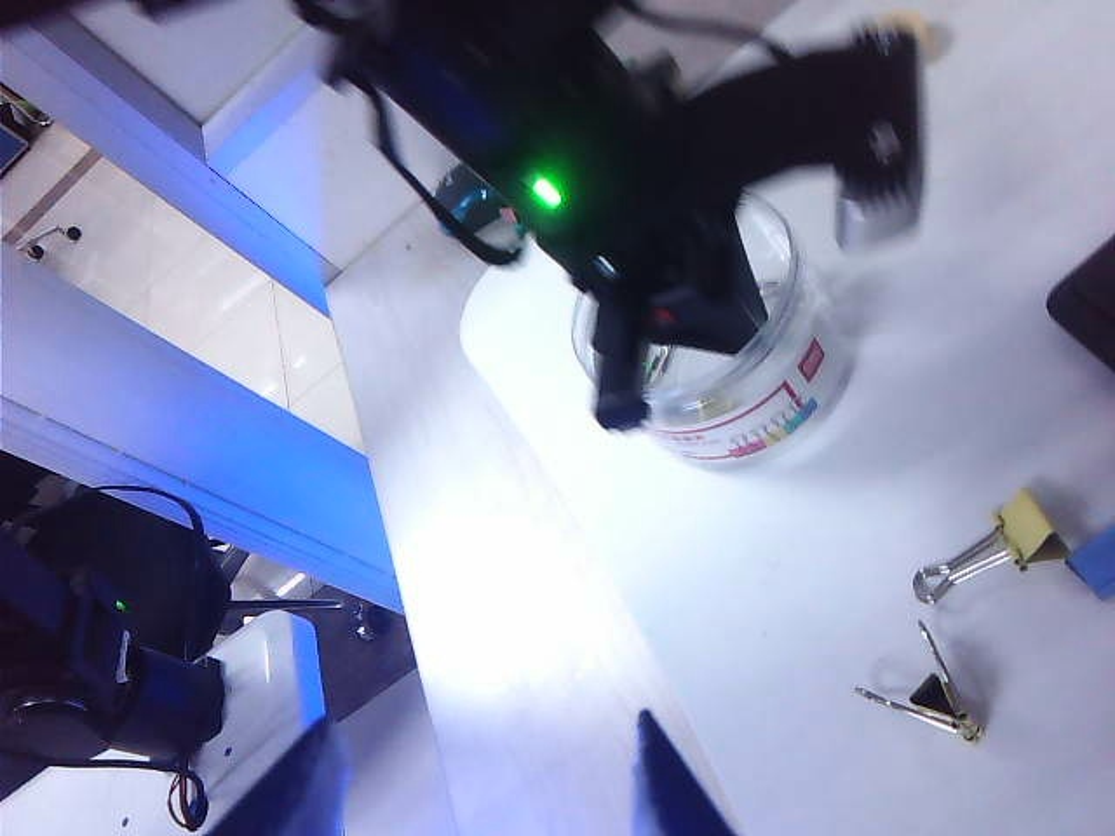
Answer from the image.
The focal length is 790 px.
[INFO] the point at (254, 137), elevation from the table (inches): 3.3
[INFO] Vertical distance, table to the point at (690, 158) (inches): 5.2
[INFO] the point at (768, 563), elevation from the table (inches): 0.0
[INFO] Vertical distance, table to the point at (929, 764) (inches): 0.0
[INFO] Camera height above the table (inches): 11.4
